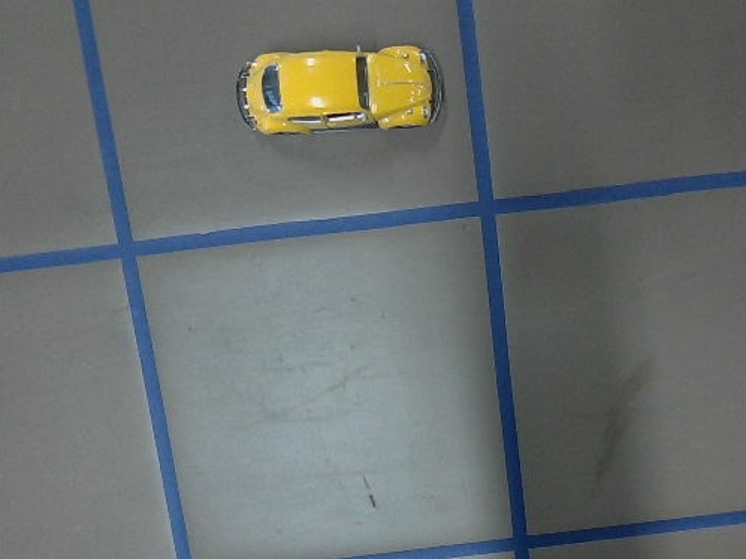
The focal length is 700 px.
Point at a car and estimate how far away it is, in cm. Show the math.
Position in the image: (290, 93)
Endpoints: (236, 96), (442, 84)
Apparent size = √((442 - 236)² + (96 - 84)²) = 206 px
Actual size ≈ 12.7 cm
Depth = focal length · actual size / apparent size = 700 · 12.7 / 206 = 43.2 cm
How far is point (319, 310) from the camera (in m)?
0.467
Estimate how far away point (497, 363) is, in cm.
47.7
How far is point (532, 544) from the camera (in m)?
0.498
